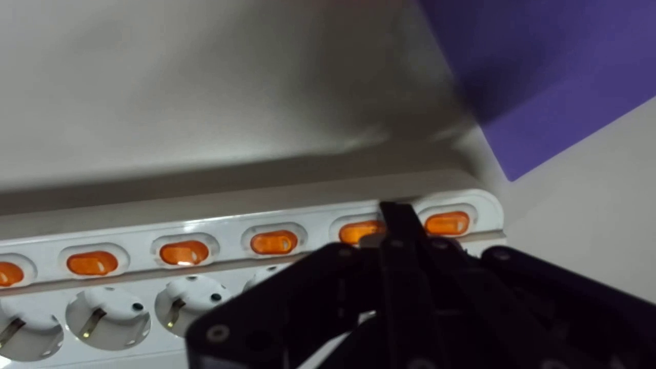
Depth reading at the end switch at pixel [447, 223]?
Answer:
about 183 millimeters
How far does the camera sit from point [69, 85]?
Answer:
about 177 millimeters
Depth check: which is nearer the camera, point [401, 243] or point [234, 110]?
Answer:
point [401, 243]
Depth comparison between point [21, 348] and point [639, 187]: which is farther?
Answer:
point [639, 187]
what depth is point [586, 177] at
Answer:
about 223 millimeters
